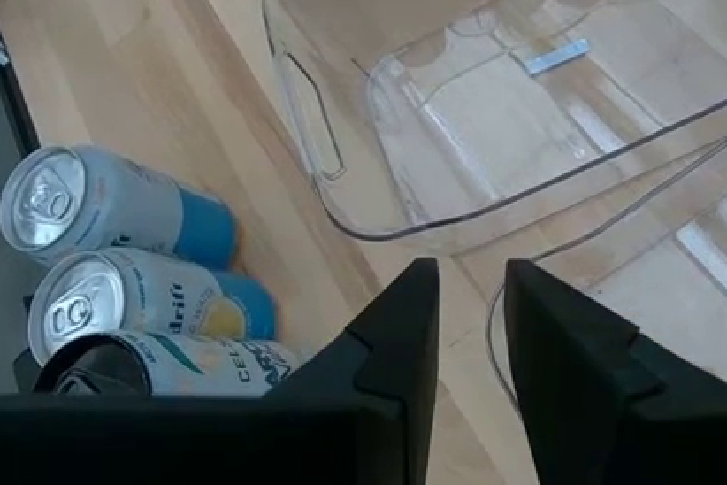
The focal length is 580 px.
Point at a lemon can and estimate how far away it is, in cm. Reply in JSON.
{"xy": [119, 287], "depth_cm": 25.1}
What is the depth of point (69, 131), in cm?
46.4
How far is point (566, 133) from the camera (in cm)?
33.6
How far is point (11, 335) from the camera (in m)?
1.554
